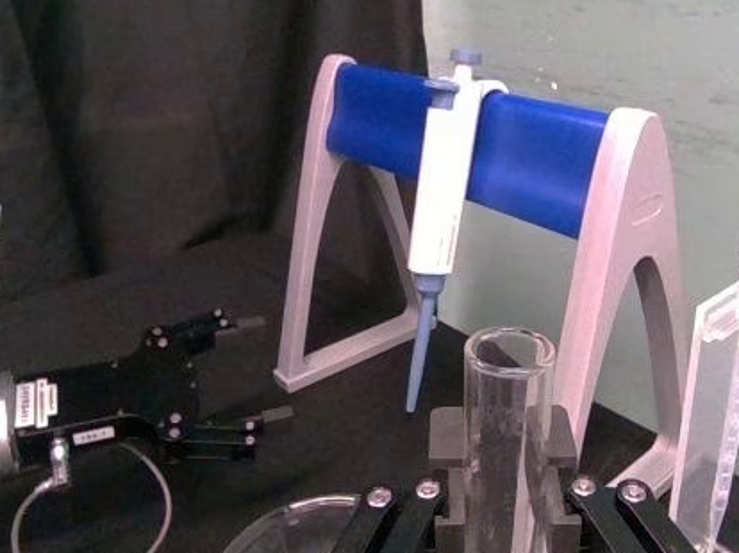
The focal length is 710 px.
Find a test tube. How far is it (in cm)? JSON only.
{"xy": [500, 350], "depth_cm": 14.6}
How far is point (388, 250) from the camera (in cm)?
106.9
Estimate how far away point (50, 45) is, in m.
0.720
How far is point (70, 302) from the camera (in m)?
0.753
